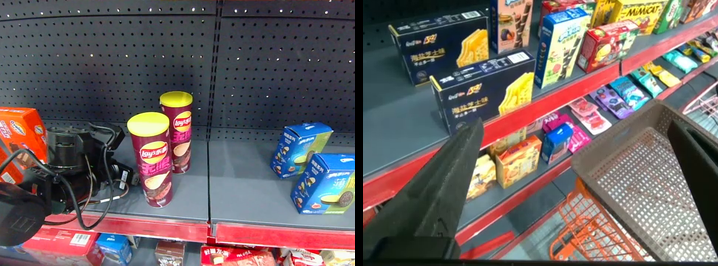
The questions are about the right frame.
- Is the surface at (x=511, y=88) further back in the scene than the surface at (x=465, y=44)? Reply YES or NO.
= NO
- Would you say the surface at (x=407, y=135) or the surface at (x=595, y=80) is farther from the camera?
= surface at (x=595, y=80)
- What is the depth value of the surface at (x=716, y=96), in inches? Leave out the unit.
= 79.9
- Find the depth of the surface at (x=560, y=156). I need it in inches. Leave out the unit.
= 36.9
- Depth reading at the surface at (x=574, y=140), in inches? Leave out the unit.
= 38.8
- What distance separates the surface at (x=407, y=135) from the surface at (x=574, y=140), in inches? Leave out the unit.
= 26.4
